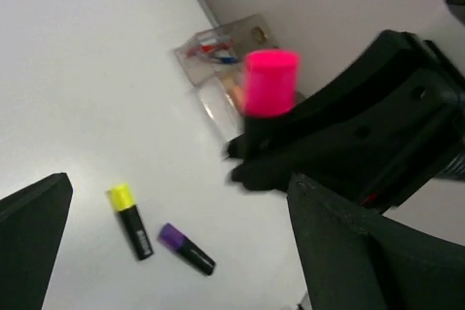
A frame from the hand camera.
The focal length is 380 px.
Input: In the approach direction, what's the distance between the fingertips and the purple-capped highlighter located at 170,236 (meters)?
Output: Roughly 0.156 m
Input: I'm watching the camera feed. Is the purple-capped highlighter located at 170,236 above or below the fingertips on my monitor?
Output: Below
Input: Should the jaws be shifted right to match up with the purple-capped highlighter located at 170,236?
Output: No
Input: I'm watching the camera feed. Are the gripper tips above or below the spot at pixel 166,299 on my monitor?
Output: Above
